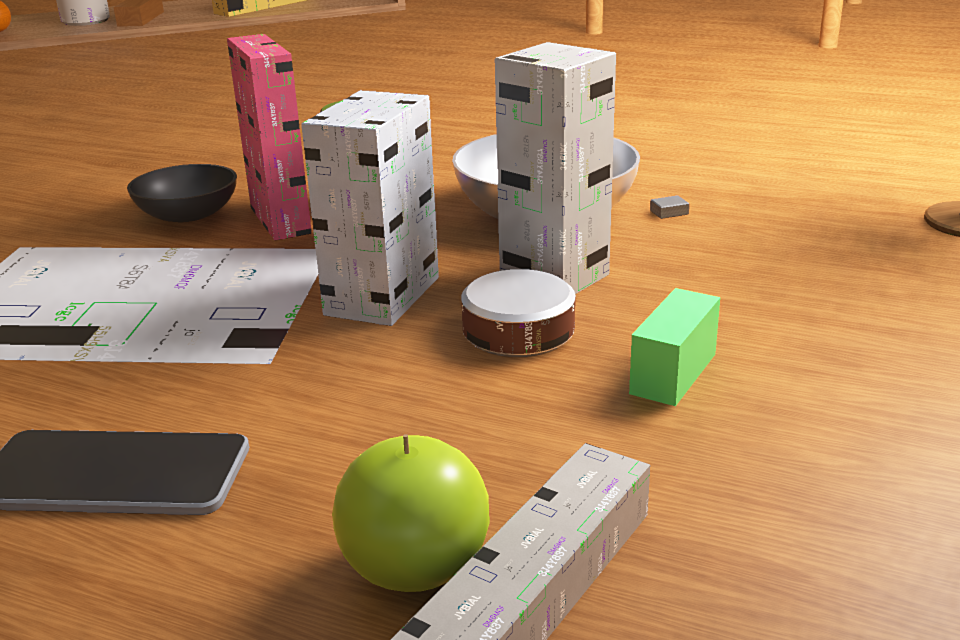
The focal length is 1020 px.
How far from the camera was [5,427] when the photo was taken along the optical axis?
2.215ft

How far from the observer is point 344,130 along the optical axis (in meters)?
0.724

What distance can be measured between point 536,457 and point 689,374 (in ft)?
0.430

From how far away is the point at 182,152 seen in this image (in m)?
1.196

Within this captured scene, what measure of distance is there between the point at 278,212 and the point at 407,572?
521mm

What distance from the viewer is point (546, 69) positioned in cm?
74.0

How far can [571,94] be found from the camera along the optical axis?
0.744m

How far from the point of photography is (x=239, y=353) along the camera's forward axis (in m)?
0.755

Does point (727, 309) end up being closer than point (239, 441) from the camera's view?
No

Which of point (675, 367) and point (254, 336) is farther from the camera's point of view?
point (254, 336)

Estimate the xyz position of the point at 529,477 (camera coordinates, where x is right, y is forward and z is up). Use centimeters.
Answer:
(3.0, 60.8, -9.4)

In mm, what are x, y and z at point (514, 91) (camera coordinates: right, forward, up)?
(26, 768, 173)

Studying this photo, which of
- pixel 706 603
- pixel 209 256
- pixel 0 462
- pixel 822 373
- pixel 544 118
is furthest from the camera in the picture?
pixel 209 256

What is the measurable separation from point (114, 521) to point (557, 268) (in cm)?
38.4

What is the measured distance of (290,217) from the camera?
944mm

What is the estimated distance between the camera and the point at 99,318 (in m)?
0.814

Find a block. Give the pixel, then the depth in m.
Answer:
(674, 346), 0.654 m

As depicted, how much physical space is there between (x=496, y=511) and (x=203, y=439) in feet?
0.644
